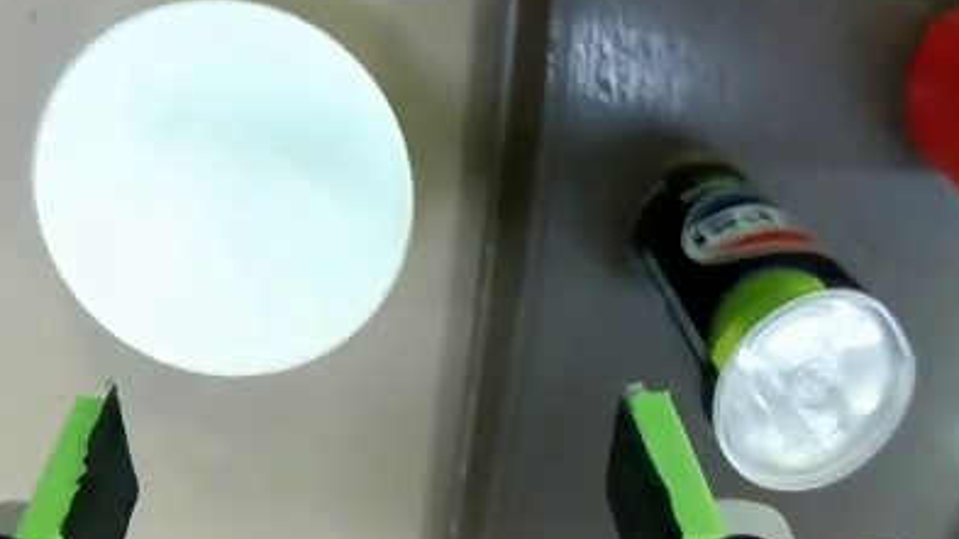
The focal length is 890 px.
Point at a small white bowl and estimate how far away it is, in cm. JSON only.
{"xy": [228, 179], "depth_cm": 25.0}
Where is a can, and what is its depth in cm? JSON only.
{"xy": [801, 354], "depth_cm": 17.7}
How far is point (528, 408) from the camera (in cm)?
31.3
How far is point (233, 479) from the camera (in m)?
0.334
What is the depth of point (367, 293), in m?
0.255
